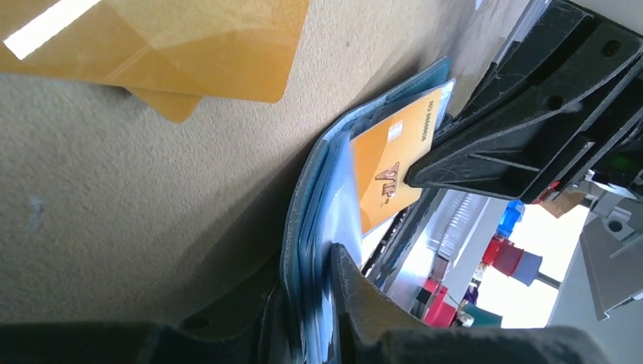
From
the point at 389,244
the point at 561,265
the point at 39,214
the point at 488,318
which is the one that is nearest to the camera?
the point at 39,214

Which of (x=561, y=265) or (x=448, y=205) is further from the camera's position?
(x=561, y=265)

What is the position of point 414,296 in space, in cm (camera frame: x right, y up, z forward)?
(19.3, -23.7, 74.1)

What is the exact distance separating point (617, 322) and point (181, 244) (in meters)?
3.124

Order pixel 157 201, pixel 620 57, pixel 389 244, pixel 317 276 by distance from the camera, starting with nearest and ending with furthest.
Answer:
pixel 157 201 < pixel 317 276 < pixel 620 57 < pixel 389 244

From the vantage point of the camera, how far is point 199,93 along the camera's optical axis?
0.068 metres

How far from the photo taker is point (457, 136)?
0.623 ft

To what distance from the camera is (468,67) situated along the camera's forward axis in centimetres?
30.7

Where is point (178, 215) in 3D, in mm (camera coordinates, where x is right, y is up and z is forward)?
(-36, -9, 93)

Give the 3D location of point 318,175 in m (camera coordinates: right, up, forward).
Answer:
(-0.001, 0.002, 0.132)

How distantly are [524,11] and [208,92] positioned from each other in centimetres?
50.7

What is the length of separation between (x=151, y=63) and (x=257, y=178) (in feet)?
0.201

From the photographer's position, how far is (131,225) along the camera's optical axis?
0.082 m

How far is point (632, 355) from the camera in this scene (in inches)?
87.88

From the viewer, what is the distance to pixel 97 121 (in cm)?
6.6

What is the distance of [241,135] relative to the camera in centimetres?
10.1

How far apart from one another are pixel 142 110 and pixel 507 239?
9.923 ft

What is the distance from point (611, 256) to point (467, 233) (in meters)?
0.357

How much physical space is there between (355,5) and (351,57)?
1.8 centimetres

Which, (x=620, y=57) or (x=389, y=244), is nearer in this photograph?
(x=620, y=57)

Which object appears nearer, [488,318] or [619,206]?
[619,206]

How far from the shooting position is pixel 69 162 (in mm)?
65

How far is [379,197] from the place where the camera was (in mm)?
188
